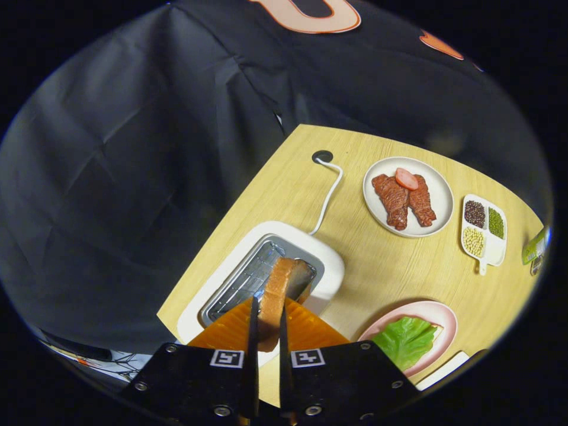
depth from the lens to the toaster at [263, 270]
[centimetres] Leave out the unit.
20.6

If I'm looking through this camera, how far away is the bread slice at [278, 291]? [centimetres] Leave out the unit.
12.4

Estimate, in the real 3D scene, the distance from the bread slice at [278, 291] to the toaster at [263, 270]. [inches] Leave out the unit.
3.3

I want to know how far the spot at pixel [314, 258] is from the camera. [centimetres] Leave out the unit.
19.1

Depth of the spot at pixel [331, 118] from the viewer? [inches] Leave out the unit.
31.0

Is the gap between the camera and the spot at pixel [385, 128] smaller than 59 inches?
Yes.

